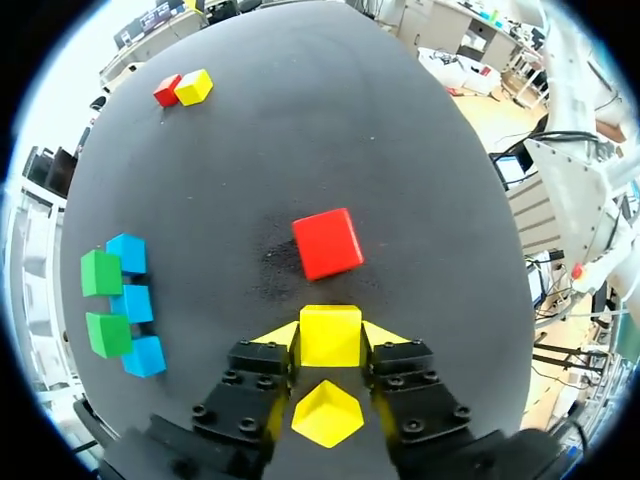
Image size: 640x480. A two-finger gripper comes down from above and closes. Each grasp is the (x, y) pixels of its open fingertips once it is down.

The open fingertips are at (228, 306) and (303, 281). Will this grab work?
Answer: No

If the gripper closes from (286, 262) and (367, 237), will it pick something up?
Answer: Yes

